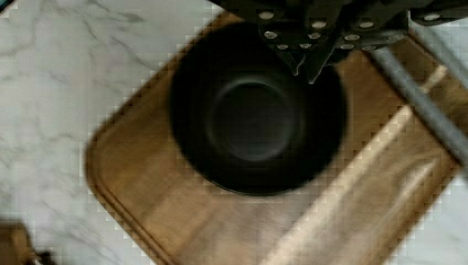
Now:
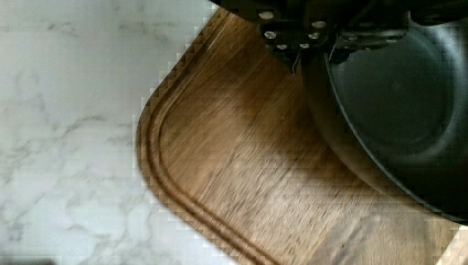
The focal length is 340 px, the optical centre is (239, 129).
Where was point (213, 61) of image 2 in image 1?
[142, 109]
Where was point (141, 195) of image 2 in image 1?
[84, 187]
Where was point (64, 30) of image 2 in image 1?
[60, 79]
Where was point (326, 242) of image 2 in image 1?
[192, 234]
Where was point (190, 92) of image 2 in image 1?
[124, 126]
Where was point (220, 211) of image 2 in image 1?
[128, 204]
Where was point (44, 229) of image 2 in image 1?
[23, 199]
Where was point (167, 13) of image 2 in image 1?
[123, 76]
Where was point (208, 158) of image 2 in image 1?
[127, 169]
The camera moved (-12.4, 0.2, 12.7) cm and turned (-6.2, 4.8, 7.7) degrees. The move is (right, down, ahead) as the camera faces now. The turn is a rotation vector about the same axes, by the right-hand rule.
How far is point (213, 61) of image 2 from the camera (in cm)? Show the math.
Match in image 1: (142, 109)
Lens distortion: small
Without the rotation = (142, 109) rotated by (6.2, -4.8, -7.7) degrees = (105, 86)
Shift in x = 105 − 213 = -108 px
Pixels from centre = 105 − 239 = -134 px
Depth = (focal length × move right − pixels from centre × move ahead) / shift = (340 × (-12.4) − (-134) × 12.7) / (-108) = (-4216 − (-1701.8)) / (-108) = -2514.2 / (-108) = 23.3 cm
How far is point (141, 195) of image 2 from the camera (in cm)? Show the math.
Match in image 1: (84, 187)
Lens distortion: small
Without the rotation = (84, 187) rotated by (6.2, -4.8, -7.7) degrees = (58, 174)
Shift in x = 58 − 141 = -83 px
Pixels from centre = 58 − 239 = -181 px
Depth = (focal length × move right − pixels from centre × move ahead) / shift = (340 × (-12.4) − (-181) × 12.7) / (-83) = (-4216 − (-2298.7)) / (-83) = -1917.3 / (-83) = 23.1 cm
